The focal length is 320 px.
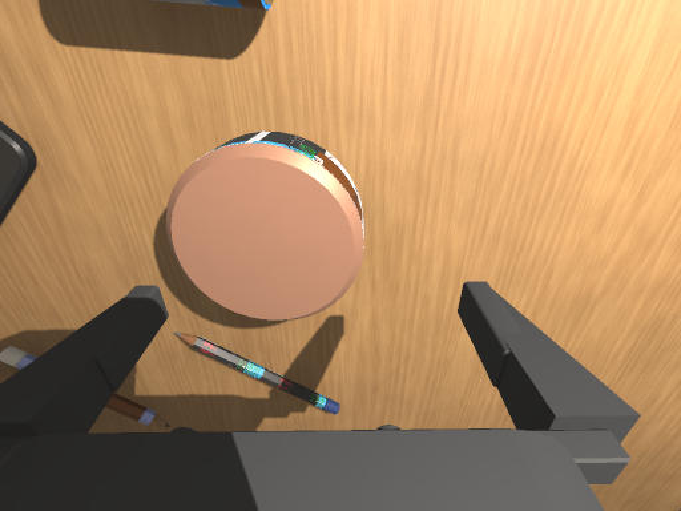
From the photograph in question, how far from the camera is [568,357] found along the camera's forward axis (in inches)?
2.87

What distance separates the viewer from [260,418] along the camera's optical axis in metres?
0.253

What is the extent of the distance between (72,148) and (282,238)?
0.114m

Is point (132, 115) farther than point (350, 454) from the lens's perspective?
Yes

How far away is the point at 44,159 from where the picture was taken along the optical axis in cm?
15.7

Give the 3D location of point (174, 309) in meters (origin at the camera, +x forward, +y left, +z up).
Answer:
(0.201, 0.103, -0.033)

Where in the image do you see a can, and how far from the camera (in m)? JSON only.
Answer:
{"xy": [268, 226], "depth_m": 0.131}

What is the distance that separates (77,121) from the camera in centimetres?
14.7

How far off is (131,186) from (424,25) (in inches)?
5.99

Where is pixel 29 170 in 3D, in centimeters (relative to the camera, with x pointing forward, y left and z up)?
(15.6, 14.9, 4.1)

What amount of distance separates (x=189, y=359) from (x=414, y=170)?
19.1 centimetres

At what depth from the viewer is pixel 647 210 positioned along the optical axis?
15.7 cm

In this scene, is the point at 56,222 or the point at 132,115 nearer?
the point at 132,115

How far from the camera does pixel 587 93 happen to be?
0.134 m

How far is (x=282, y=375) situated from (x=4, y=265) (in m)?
0.178

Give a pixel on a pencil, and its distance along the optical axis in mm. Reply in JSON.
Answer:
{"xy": [260, 373], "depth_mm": 217}

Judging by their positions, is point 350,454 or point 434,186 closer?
point 350,454

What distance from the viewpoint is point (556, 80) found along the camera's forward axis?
13.2 centimetres

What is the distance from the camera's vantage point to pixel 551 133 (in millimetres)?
142
